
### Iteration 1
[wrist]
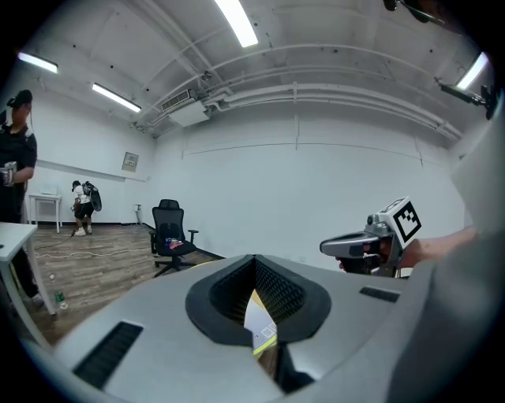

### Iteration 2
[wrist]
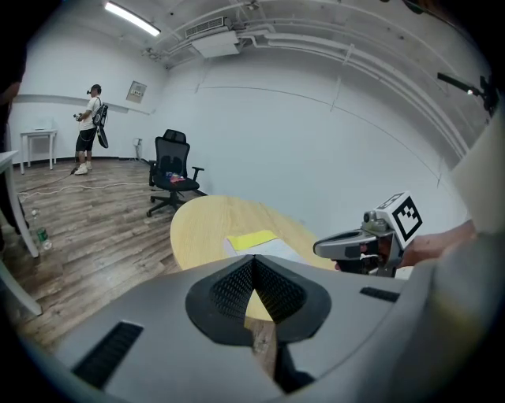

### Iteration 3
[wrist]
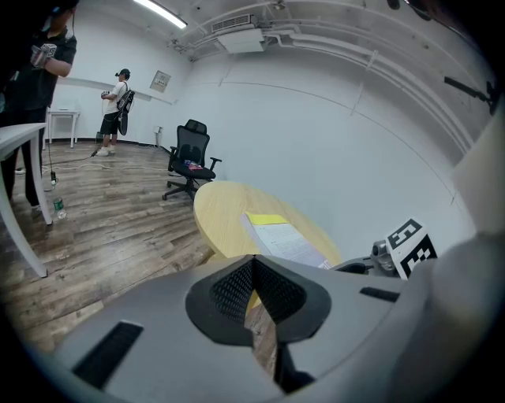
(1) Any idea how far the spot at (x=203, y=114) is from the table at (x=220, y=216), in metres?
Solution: 3.02 m
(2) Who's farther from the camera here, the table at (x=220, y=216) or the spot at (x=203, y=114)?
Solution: The spot at (x=203, y=114)
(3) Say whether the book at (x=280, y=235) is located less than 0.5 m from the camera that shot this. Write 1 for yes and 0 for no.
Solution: 1
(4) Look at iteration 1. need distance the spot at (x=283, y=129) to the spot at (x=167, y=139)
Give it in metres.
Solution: 3.46 m
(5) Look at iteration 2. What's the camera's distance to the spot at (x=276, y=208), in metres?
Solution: 1.82 m
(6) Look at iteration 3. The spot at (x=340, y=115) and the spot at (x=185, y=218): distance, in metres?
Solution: 2.47 m
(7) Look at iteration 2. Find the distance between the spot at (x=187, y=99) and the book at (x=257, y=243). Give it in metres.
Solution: 3.29 m
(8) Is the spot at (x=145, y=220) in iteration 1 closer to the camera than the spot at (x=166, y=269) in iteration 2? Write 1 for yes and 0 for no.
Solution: 0
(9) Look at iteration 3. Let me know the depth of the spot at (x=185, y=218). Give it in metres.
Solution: 1.22 m
